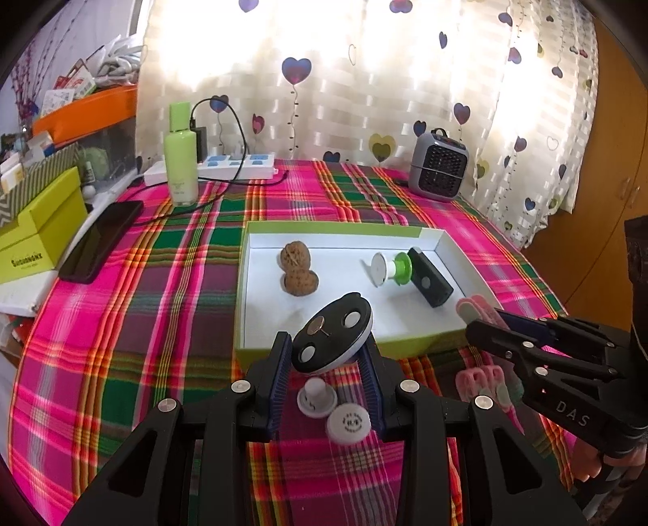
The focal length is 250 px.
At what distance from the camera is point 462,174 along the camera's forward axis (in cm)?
41.3

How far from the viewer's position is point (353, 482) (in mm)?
115

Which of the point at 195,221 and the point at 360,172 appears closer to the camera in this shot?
the point at 195,221

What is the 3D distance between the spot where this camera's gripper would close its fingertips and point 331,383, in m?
0.056

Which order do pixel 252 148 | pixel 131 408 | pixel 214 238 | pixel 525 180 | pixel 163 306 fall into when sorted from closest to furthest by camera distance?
pixel 131 408, pixel 163 306, pixel 214 238, pixel 252 148, pixel 525 180

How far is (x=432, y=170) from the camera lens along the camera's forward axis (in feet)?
1.334

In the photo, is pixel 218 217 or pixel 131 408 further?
pixel 218 217

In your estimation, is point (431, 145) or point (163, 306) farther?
point (431, 145)

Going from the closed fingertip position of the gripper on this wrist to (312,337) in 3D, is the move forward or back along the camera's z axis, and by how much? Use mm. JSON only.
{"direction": "back", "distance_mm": 22}

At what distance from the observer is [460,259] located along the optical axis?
261mm

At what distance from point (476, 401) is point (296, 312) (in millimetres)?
164

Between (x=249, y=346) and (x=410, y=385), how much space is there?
0.442ft

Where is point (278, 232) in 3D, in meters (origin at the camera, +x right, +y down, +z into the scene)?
(-0.047, -0.045, 0.252)

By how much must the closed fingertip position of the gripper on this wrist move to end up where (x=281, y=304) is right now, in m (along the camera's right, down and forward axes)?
(-0.036, -0.010, 0.082)

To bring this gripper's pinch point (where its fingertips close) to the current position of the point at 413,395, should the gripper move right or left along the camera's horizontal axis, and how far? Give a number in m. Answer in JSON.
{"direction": "right", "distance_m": 0.029}

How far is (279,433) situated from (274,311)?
0.101 metres

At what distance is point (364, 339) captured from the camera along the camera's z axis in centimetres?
9.6

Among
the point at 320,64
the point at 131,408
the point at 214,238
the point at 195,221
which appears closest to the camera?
the point at 131,408

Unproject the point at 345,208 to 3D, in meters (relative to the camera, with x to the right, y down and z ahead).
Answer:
(0.030, -0.095, 0.346)

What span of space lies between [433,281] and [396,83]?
19.84 inches

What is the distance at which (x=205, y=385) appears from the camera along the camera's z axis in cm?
14.9

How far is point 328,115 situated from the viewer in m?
0.471

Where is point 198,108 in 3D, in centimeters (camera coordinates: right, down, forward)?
(-27.9, -37.3, 41.3)

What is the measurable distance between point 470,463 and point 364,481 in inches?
4.14

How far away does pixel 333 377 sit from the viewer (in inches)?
6.72

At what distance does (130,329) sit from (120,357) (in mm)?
29

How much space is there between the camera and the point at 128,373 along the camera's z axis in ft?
0.453
